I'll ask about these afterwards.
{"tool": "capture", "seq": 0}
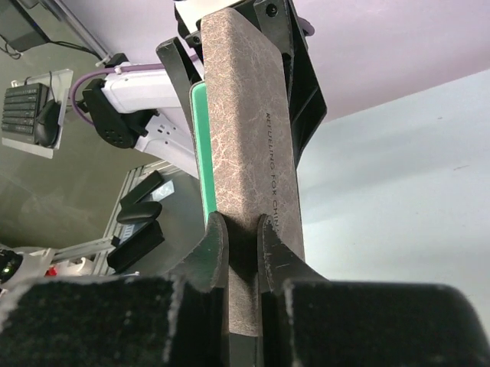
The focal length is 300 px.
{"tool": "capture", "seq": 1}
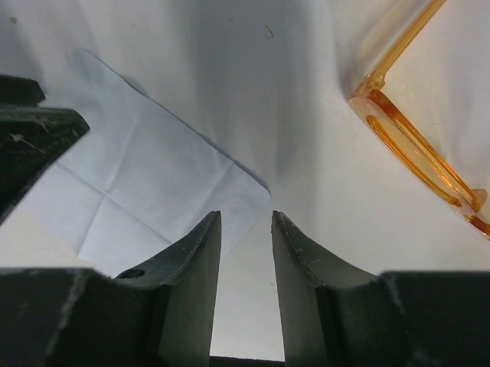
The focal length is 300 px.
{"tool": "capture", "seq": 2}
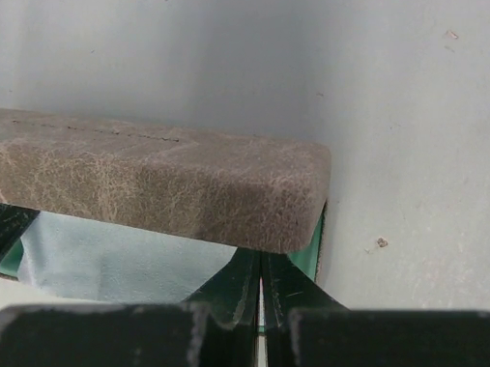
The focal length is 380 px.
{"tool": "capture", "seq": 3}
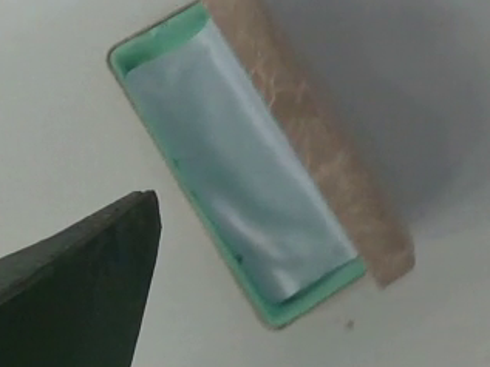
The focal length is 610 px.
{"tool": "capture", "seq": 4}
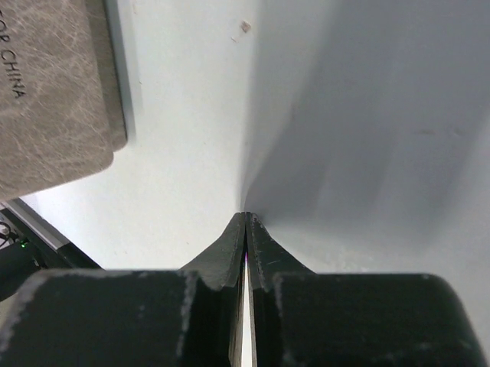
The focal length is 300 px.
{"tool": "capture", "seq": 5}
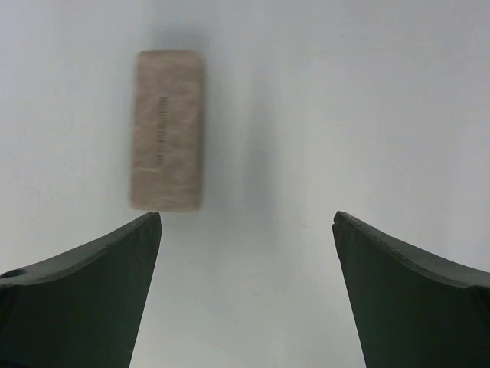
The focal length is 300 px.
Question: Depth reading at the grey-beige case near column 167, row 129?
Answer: I'd estimate 29.7 cm.

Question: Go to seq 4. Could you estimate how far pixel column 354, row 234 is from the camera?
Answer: Looks like 12.4 cm.

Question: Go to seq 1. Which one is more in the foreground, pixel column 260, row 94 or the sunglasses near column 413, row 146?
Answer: The sunglasses near column 413, row 146 are in front.

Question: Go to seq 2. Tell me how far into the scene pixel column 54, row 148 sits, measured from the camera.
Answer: I'd say 9.9 cm.

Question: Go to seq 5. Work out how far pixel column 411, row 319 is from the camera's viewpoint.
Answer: Close to 8.0 cm.

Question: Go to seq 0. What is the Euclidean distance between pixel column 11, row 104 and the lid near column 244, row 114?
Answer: About 95.3 cm, straight-line.

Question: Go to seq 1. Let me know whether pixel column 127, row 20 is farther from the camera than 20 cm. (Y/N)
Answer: N

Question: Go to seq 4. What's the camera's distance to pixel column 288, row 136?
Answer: It's about 12.4 cm away.

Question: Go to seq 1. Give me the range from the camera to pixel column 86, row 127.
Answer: 15.3 cm, roughly.

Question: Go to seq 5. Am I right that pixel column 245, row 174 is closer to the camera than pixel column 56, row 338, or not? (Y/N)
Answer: N

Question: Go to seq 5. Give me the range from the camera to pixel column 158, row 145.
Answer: Depth: 29.7 cm.

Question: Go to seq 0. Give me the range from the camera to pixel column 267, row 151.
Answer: 16.9 cm, roughly.

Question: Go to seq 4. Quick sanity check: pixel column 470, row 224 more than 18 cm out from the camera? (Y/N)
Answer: N

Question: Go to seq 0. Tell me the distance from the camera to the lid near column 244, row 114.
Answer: About 15.6 cm.

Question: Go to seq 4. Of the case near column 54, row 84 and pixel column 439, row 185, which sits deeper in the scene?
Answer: The case near column 54, row 84 is further away.

